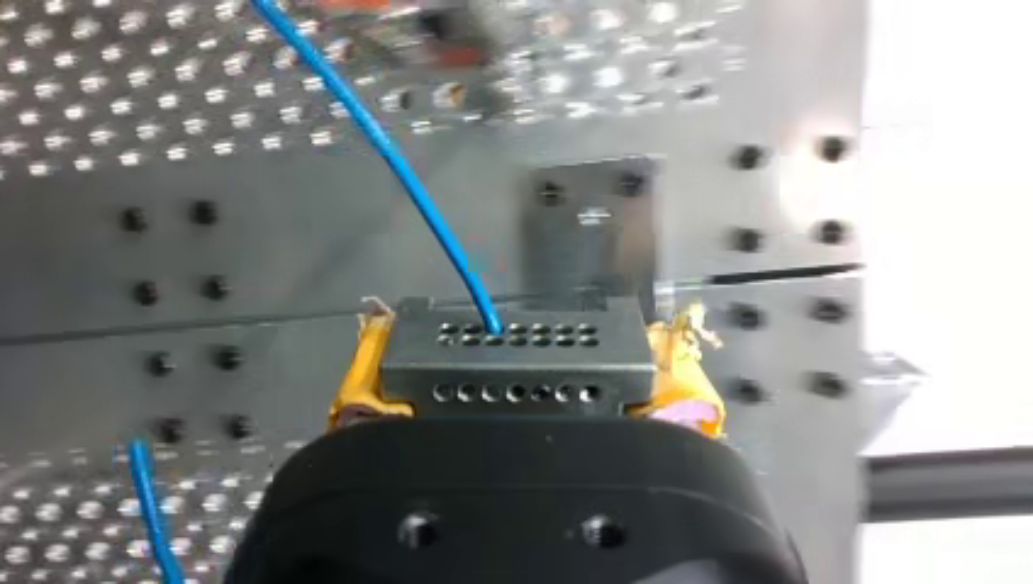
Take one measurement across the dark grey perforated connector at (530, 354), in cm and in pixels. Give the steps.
Actual size ≈ 4.2 cm
Edges: (386, 354), (649, 354)
Size in the image = 649 - 386 = 263 px
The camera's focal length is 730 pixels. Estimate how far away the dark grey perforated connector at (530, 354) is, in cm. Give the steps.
Distance = focal length * actual size / size in the image = 730 * 4.2 / 263 = 11.7 cm
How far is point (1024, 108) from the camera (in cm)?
27.7
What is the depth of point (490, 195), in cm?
28.5
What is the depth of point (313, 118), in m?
0.285
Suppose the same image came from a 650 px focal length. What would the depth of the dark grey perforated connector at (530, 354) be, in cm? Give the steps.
Distance = focal length * actual size / size in the image = 650 * 4.2 / 263 = 10.4 cm
